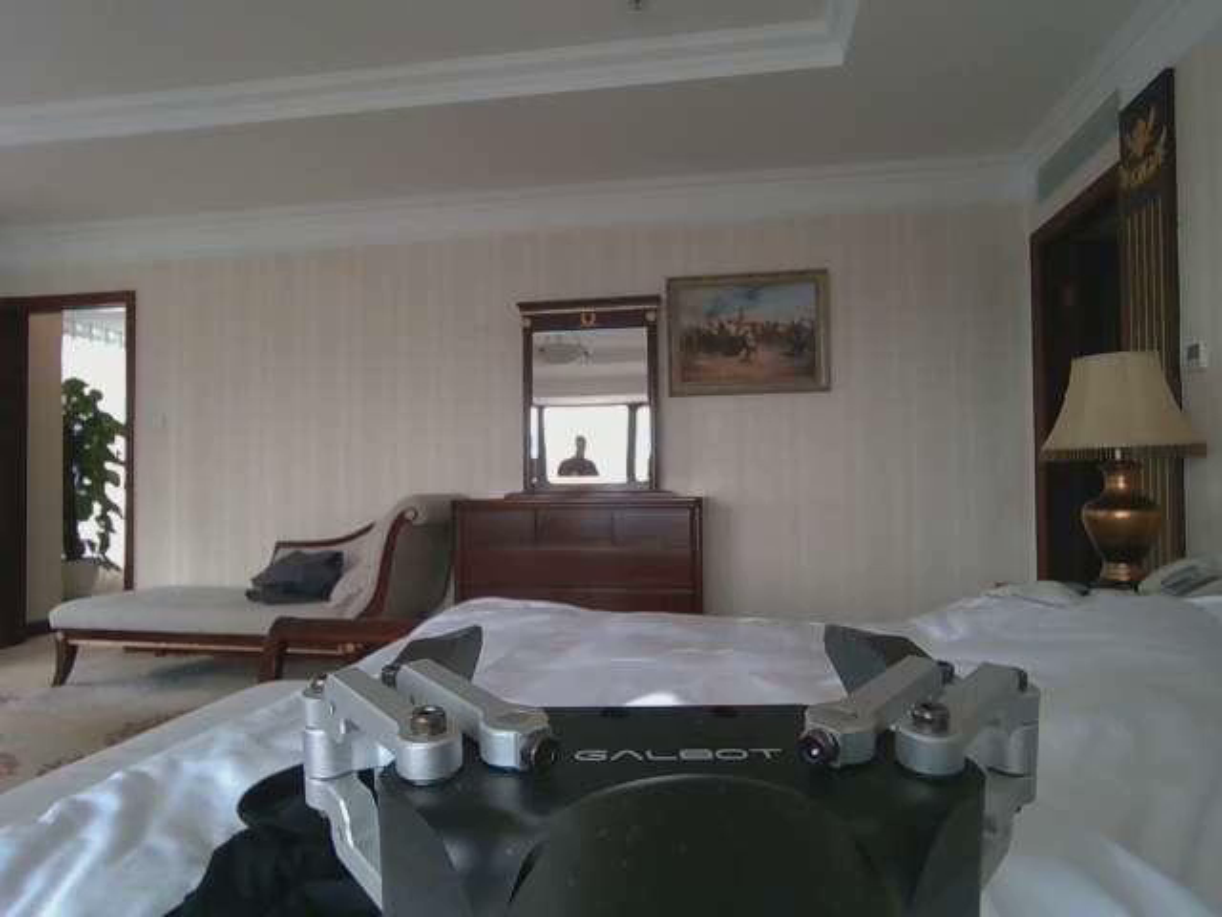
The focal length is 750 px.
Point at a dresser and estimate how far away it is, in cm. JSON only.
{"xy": [613, 553], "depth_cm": 339.6}
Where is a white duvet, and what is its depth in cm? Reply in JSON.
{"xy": [1117, 835], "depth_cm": 47.9}
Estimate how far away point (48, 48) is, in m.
2.842
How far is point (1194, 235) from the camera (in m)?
2.310
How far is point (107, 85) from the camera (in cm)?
309.0
